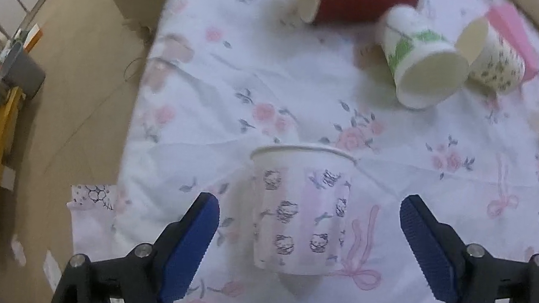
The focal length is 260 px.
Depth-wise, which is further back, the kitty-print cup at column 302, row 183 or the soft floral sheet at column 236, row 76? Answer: the soft floral sheet
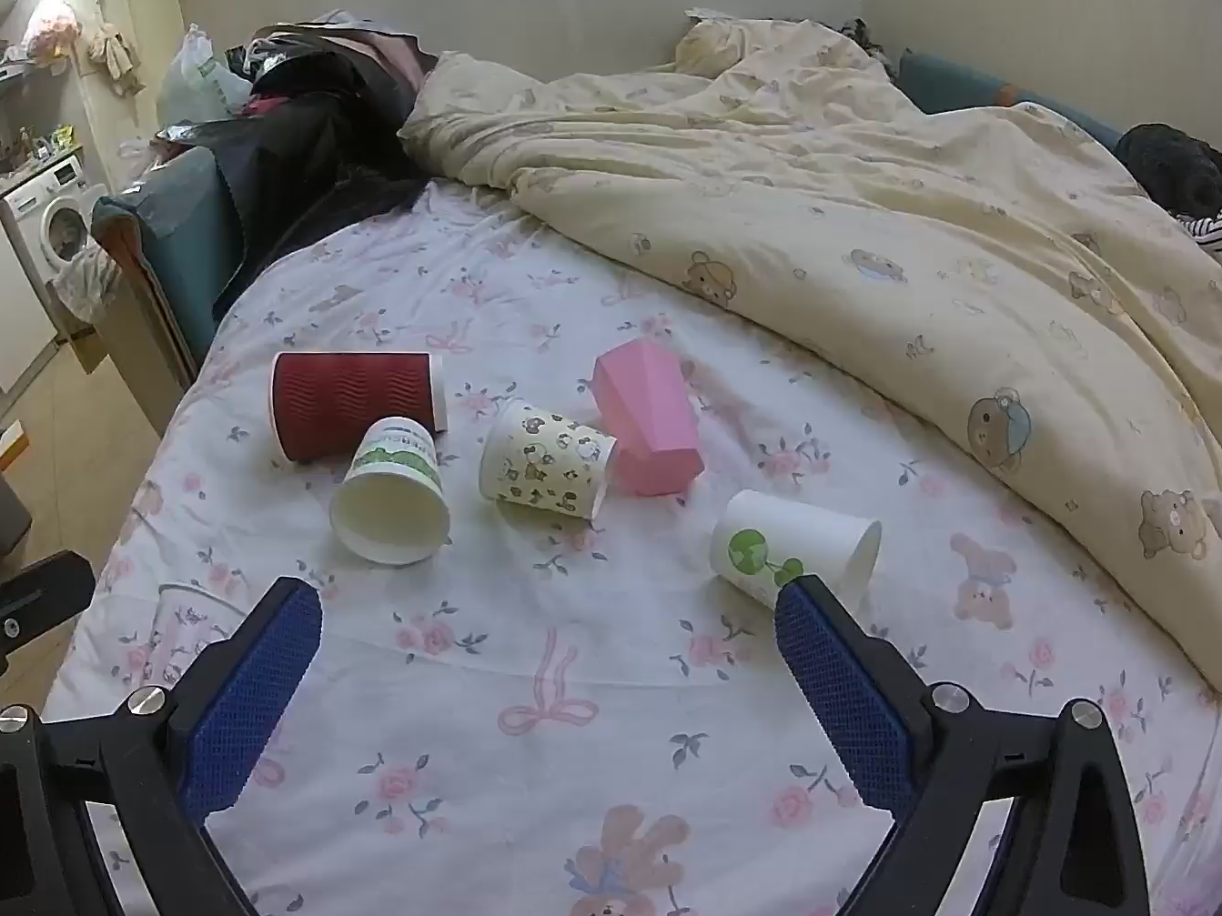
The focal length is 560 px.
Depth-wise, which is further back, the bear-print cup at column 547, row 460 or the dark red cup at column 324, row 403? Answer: the dark red cup
